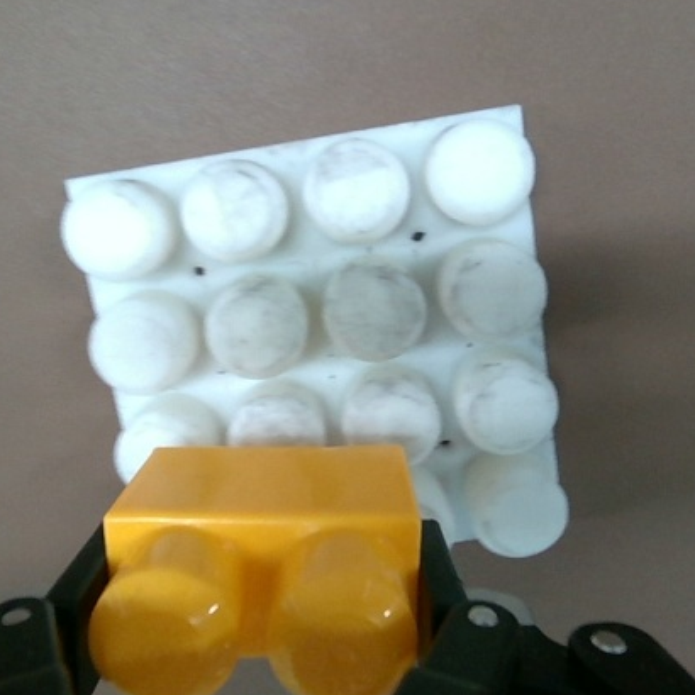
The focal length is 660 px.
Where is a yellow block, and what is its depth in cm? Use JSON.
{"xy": [270, 551], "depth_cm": 12.6}
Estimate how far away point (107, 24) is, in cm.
18.1
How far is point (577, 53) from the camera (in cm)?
17.9
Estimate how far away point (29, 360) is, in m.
0.202
